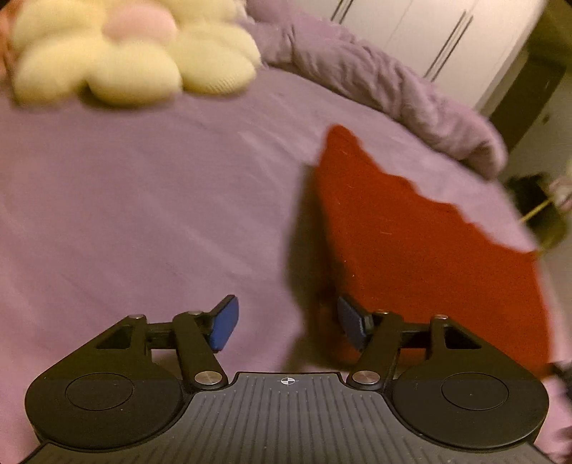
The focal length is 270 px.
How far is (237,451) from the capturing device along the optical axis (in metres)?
0.039

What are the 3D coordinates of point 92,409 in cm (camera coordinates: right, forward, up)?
(-4.5, 4.0, -4.0)

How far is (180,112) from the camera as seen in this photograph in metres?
0.328

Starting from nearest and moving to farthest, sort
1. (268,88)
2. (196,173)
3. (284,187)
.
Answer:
(196,173), (284,187), (268,88)

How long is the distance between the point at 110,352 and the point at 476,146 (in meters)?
0.952

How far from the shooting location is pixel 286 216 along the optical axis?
270mm

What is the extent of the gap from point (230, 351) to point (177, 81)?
371 mm

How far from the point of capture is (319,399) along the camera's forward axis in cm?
5.4

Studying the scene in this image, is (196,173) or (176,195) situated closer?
(176,195)

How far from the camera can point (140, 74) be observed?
0.269 metres

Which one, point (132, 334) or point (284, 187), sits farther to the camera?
point (284, 187)

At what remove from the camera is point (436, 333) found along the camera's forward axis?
3.10 inches

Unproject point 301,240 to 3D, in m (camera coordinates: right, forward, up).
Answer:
(0.013, 0.256, -0.003)

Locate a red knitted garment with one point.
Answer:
[410, 243]

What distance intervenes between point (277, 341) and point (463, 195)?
587 millimetres

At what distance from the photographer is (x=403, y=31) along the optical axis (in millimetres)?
1348

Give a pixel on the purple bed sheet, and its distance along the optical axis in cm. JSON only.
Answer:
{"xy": [142, 196], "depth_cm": 21.6}

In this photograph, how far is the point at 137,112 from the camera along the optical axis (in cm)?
29.4

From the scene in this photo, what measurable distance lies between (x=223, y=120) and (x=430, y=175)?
1.473 feet
